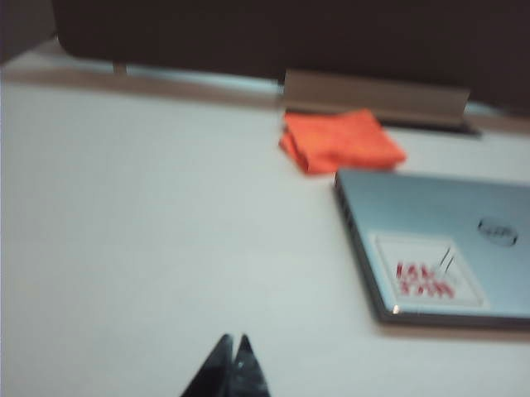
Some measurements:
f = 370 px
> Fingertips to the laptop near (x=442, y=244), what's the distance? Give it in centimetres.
About 34.3 cm
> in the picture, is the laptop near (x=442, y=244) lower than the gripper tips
No
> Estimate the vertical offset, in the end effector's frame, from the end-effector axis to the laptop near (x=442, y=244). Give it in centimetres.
Down: 14.7 cm
